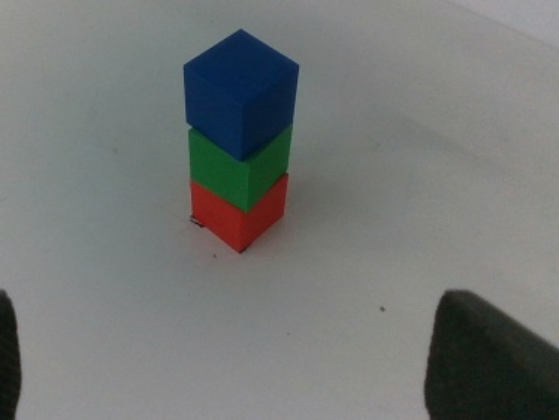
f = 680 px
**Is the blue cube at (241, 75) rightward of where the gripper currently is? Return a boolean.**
true

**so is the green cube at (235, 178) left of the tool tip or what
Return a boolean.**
false

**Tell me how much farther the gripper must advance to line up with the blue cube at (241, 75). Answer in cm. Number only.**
28

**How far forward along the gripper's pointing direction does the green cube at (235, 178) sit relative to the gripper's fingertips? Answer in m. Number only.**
0.30

